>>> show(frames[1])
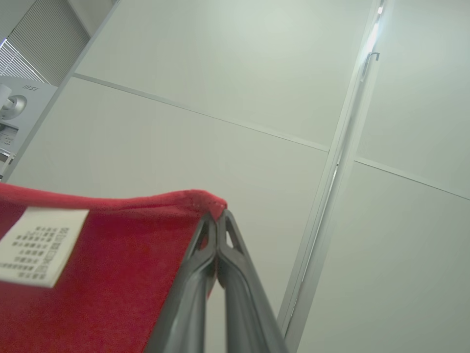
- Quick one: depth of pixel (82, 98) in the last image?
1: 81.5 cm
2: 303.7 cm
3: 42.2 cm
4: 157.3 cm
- 1
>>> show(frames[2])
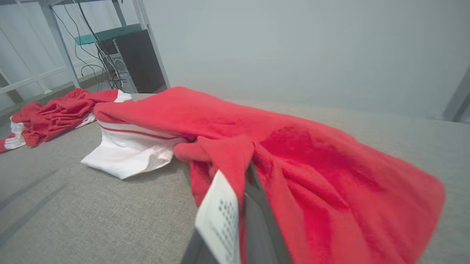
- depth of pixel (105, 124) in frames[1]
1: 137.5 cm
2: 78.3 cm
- 2
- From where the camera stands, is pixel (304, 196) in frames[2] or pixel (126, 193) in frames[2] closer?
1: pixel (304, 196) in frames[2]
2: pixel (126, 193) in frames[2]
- 1
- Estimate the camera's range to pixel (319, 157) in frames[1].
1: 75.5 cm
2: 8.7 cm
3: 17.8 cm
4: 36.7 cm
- 1
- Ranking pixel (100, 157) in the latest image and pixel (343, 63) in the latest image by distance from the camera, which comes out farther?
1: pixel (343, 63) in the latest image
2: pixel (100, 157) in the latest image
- 1
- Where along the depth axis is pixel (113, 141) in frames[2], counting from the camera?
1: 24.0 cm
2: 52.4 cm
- 1
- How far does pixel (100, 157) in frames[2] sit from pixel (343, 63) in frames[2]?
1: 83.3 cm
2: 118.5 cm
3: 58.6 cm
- 3
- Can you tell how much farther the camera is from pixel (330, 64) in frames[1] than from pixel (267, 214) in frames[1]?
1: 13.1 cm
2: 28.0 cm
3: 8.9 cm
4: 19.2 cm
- 4
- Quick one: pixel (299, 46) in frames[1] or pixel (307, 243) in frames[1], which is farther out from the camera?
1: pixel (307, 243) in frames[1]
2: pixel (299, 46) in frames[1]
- 2
